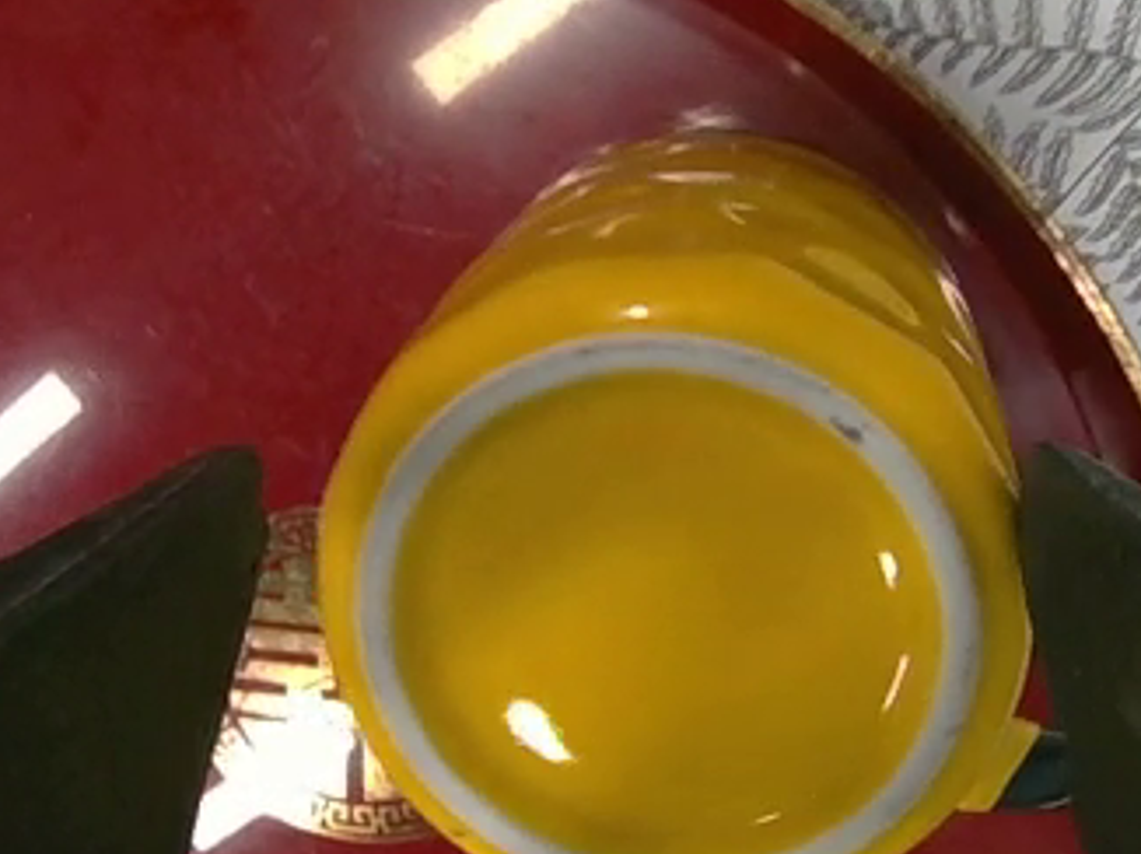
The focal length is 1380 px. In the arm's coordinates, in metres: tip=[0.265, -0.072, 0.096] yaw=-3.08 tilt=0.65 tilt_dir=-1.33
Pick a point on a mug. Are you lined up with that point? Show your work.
Mug: at (673, 614)
Where the gripper would land if it went straight down: (635, 475)
Gap right in the image: about 0.004 m
Gap up in the image: about -0.014 m
Image right, in the arm's axes = (cos(yaw), sin(yaw)) = (cos(-3.08), sin(-3.08)) = (-0.998, -0.062)
Image up, in the arm's axes = (-sin(yaw), cos(yaw)) = (0.062, -0.998)
Move = gap right * image right + gap up * image up = 0.004 * (-0.998, -0.062) + (-0.014) * (0.062, -0.998) = (-0.005, 0.014) m
New position = tip + move = (0.265, -0.072) + (-0.005, 0.014) = (0.260, -0.058) m
Distance to move = sqrt((-0.005)^2 + 0.014^2) = 0.015 m
Lined up (within 0.02 m)? 0.015 < 0.02, so yes
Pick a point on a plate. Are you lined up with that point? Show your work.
Plate: at (68, 187)
Where the gripper would land if it went straight down: (635, 475)
Gap right in the image: about -0.113 m
Gap up in the image: about 0.016 m
Image right, in the arm's axes = (cos(yaw), sin(yaw)) = (cos(-3.08), sin(-3.08)) = (-0.998, -0.062)
Image up, in the arm's axes = (-sin(yaw), cos(yaw)) = (0.062, -0.998)
Move = gap right * image right + gap up * image up = -0.113 * (-0.998, -0.062) + 0.016 * (0.062, -0.998) = (0.114, -0.009) m
New position = tip + move = (0.265, -0.072) + (0.114, -0.009) = (0.379, -0.081) m
Distance to move = sqrt(0.114^2 + (-0.009)^2) = 0.114 m
Lined up (within 0.02 m)? 0.114 >= 0.02, so no
